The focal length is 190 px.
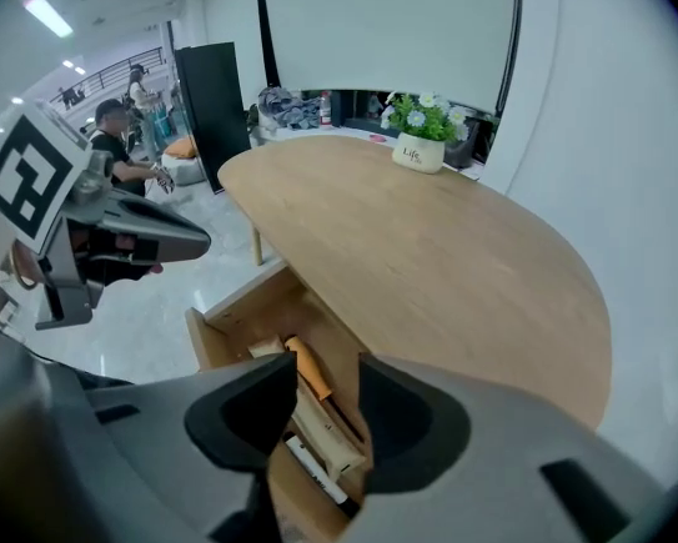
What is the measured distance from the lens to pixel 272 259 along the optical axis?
0.82 meters

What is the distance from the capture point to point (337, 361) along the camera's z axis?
0.26 metres

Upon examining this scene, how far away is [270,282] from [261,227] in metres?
0.08

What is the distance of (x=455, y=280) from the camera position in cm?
20.5

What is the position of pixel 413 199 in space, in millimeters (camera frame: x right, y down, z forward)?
(136, -129, 315)

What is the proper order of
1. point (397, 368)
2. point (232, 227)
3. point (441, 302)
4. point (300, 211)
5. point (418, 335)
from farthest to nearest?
point (232, 227) → point (300, 211) → point (441, 302) → point (418, 335) → point (397, 368)

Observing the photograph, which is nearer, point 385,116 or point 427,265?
point 427,265

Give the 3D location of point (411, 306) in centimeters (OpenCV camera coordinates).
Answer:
(7.3, 3.6, 18.5)

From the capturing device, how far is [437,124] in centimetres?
29.9

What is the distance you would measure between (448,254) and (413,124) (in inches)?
11.16

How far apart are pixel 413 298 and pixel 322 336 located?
14.9 cm

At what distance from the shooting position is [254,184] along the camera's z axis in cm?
34.9

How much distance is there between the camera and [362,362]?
0.10 meters

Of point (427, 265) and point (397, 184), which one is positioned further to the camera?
point (397, 184)

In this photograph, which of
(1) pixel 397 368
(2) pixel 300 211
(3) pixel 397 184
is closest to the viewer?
(1) pixel 397 368

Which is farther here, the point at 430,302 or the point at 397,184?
the point at 397,184

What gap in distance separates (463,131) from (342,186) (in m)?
0.29

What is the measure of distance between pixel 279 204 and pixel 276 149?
364 mm

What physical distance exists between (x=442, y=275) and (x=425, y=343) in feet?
0.29

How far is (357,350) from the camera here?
0.26m

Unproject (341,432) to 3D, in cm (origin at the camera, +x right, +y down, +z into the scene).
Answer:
(0.6, 20.7, 20.2)

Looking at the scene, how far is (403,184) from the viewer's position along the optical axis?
353 mm

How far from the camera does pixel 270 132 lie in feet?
3.82
